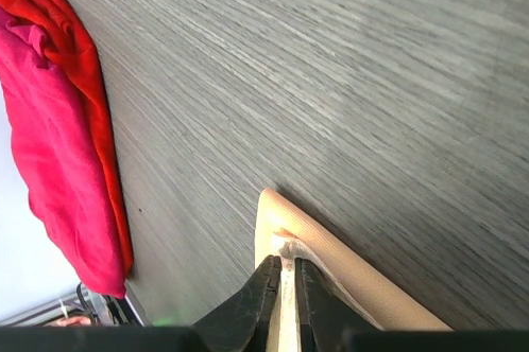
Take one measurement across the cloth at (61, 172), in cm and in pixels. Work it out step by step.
True size ≈ 25.0 cm
Opposite edges: (4, 11), (105, 293)
Size in the image = √((105 - 4)² + (293 - 11)²) = 300 px
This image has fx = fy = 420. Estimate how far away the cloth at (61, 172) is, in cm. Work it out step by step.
Distance from the camera = focal length × true size / size in the image = 420 × 25.0 / 300 = 35.0 cm
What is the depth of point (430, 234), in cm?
10.4
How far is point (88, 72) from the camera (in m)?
0.27
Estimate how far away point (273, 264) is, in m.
0.14
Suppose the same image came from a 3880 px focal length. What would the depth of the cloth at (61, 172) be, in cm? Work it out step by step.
Distance from the camera = focal length × true size / size in the image = 3880 × 25.0 / 300 = 323.3 cm
